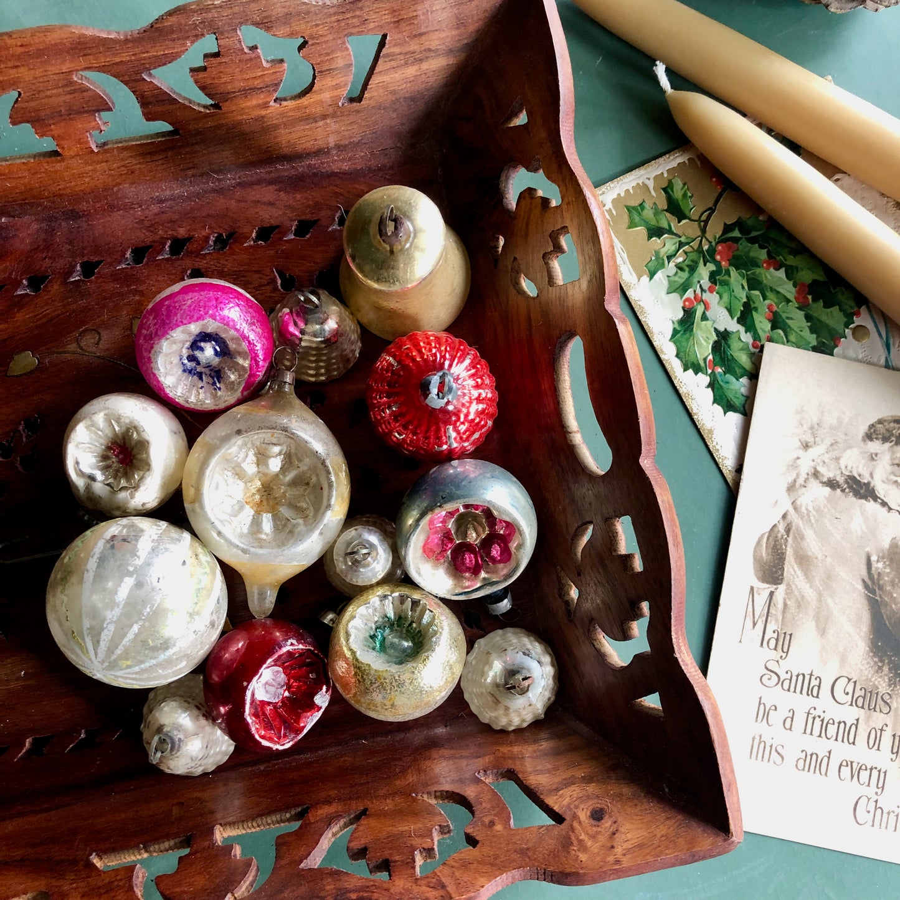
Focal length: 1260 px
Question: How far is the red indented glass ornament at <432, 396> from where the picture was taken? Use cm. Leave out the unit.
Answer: 35.5

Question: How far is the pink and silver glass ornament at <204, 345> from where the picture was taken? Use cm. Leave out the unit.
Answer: 36.2

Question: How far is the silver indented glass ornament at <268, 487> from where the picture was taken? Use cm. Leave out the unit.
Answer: 36.4

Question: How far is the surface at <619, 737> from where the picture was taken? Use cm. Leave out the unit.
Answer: 36.6

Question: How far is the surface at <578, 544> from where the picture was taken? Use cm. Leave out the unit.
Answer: 37.5

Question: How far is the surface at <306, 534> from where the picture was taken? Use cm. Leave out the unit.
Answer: 35.4

